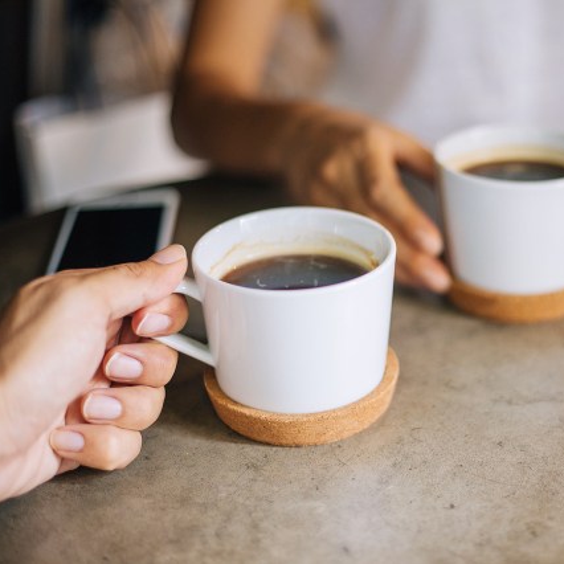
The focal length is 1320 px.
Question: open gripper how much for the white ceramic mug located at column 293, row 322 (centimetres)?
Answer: 9.0 centimetres

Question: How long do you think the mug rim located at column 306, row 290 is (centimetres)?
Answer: 8.6 centimetres

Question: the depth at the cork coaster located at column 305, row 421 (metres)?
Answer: 0.565 metres

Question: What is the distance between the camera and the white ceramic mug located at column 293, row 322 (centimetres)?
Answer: 54.3 centimetres

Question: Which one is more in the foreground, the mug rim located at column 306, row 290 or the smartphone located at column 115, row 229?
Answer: the mug rim

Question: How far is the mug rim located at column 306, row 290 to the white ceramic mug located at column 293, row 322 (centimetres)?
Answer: 1.5 centimetres

